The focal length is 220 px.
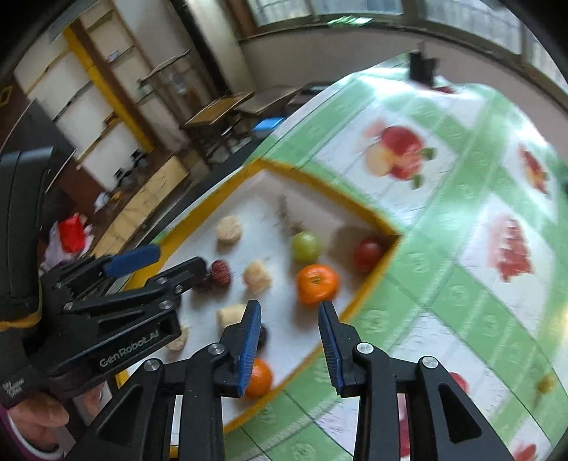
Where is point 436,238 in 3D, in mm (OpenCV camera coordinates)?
(151, -13, 182)

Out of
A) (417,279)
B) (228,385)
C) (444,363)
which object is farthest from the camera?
(417,279)

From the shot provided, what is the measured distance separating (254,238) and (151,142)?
1.839m

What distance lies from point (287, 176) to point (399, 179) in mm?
126

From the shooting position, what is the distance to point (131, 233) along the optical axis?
4.518ft

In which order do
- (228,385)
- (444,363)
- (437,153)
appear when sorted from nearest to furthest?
(228,385), (444,363), (437,153)

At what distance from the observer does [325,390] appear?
0.152 meters

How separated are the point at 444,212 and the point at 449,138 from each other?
0.376 ft

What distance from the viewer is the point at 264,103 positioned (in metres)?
1.022

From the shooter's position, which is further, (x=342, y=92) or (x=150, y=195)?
(x=150, y=195)

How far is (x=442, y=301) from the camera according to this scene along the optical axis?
0.156 metres

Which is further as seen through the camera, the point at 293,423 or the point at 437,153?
the point at 437,153

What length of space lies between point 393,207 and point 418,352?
147mm

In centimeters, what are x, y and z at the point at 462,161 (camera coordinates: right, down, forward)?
(22.4, -11.4, 19.3)

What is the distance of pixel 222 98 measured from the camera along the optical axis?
128.1 cm

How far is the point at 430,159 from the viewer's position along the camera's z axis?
8.03 inches

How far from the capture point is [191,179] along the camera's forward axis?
1598mm

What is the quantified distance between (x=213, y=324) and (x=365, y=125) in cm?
29.4

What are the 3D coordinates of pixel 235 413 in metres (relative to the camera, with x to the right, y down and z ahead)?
(-0.046, 0.147, 0.155)

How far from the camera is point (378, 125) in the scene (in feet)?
0.747

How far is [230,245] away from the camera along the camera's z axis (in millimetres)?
234

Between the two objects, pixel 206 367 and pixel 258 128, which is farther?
pixel 258 128

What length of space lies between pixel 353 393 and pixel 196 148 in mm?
1706
